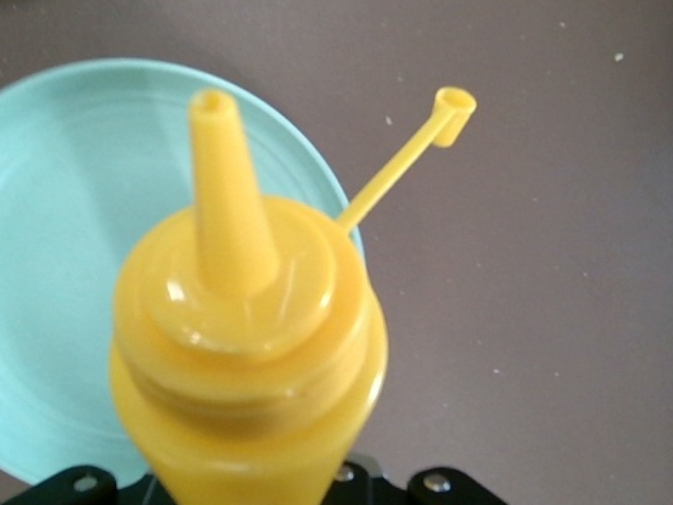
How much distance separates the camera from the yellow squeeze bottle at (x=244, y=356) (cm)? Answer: The yellow squeeze bottle at (x=244, y=356) sits about 10.3 cm away.
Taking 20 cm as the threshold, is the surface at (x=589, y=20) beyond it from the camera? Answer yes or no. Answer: Yes.
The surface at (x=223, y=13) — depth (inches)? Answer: Its depth is about 9.6 in.
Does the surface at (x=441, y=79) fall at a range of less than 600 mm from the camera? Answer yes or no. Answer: Yes.
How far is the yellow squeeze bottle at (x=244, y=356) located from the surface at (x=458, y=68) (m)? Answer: 0.214 m
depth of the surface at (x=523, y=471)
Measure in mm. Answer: About 328 mm from the camera.
